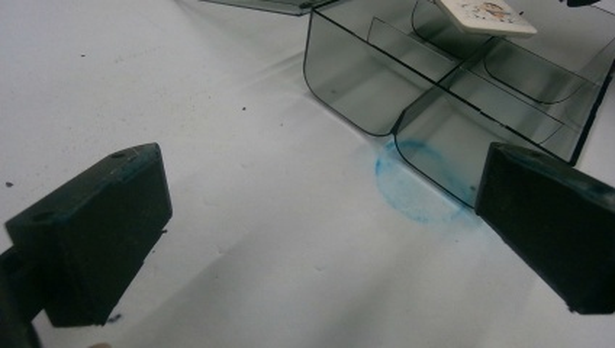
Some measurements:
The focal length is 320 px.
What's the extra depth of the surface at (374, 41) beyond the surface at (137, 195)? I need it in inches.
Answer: Close to 5.4 inches.
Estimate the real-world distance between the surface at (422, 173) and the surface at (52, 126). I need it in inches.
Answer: It's about 6.7 inches.
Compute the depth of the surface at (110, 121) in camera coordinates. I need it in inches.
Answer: I'd say 5.7 inches.
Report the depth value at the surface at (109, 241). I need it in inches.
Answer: Somewhere near 2.4 inches.
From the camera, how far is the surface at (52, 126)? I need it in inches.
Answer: Roughly 5.4 inches.
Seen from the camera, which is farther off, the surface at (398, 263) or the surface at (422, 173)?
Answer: The surface at (422, 173) is the more distant one.
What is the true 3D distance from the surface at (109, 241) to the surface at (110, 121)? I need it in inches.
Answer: I get 4.1 inches.
